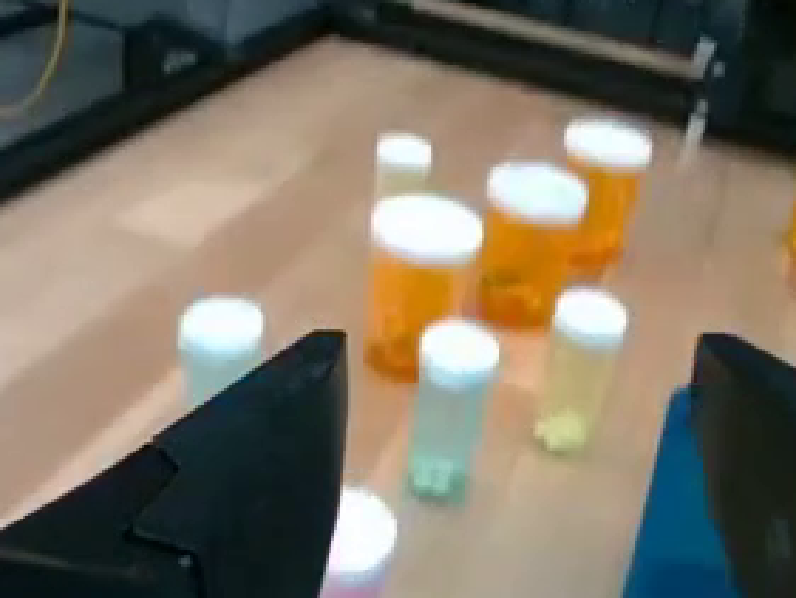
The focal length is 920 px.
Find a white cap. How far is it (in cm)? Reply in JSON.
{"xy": [420, 225], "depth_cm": 36.0}
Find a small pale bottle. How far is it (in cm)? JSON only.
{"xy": [590, 321], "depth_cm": 32.3}
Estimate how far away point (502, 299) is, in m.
0.423
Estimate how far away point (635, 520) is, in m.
0.327
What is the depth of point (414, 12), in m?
0.807
